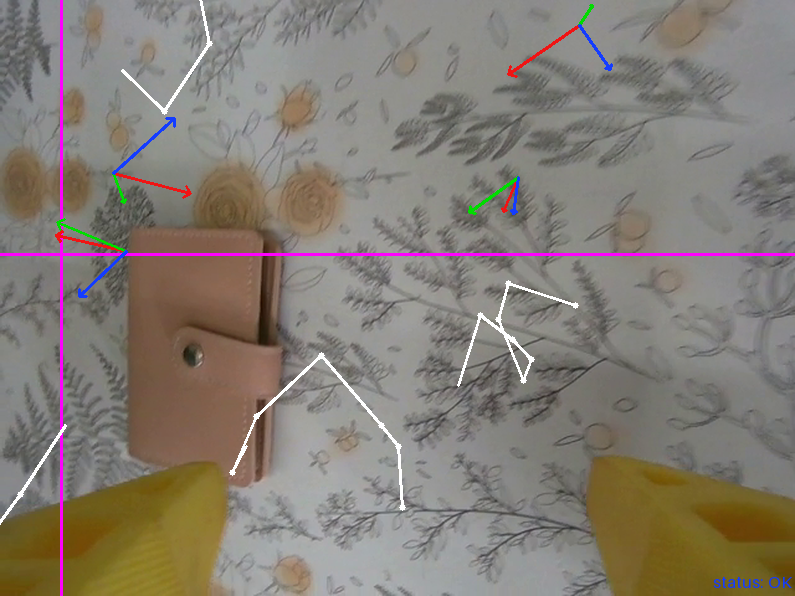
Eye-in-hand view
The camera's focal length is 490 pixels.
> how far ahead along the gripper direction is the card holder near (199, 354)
3.8 inches
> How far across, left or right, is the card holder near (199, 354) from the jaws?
left by 3.2 inches
